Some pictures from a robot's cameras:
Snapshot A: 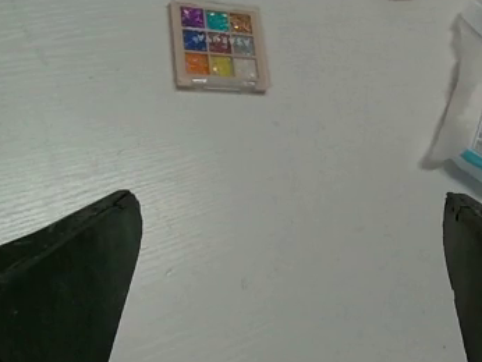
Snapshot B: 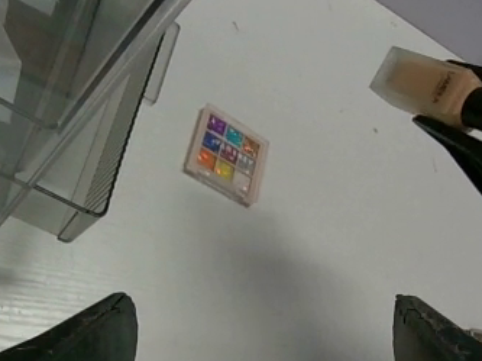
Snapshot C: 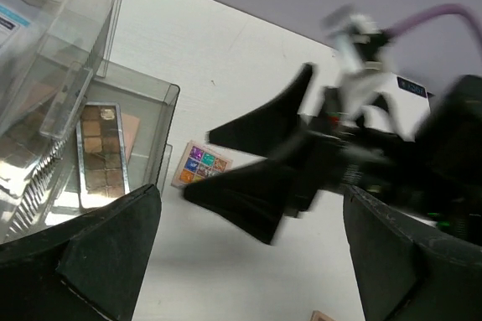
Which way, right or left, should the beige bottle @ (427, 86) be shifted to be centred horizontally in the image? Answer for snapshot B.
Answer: left
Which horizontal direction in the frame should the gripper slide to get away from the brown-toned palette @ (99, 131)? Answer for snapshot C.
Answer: right
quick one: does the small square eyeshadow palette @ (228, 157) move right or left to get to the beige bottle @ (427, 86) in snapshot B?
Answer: right
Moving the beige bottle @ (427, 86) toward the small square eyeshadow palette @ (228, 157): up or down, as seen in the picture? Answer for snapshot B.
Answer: down
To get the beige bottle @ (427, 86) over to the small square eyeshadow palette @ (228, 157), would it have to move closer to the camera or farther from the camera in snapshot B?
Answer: farther
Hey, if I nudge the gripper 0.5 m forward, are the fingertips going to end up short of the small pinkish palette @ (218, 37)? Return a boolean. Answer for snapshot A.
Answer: false
